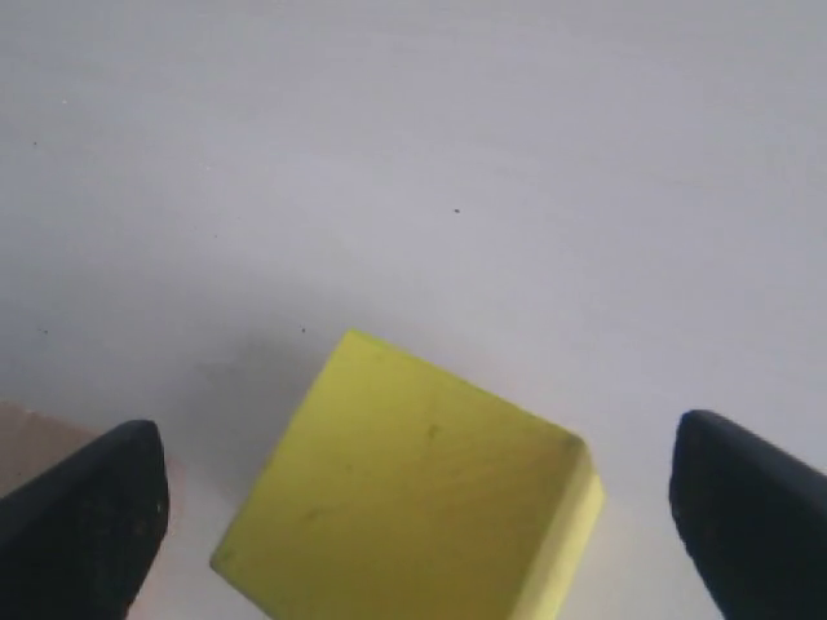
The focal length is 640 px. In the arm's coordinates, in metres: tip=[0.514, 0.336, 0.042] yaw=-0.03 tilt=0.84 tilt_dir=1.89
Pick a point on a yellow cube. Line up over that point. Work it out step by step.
Yellow cube: at (411, 497)
Where the gripper would land: (430, 470)
Offset right in the image ≈ -0.004 m
Offset up in the image ≈ -0.005 m
Image right, in the arm's axes = (cos(yaw), sin(yaw)) = (cos(-0.03), sin(-0.03)) = (1.000, -0.030)
Image up, in the arm's axes = (-sin(yaw), cos(yaw)) = (0.030, 1.000)
Move = offset right × image right + offset up × image up = -0.004 × (1.000, -0.030) + (-0.005) × (0.030, 1.000) = (-0.004, -0.005) m
Goal = tip + move = (0.514, 0.336) + (-0.004, -0.005) = (0.510, 0.331) m
Length of the move = √((-0.004)² + (-0.005)²) = 0.006 m
Lined up before the move (within 0.02 m)? 0.006 < 0.02, so yes
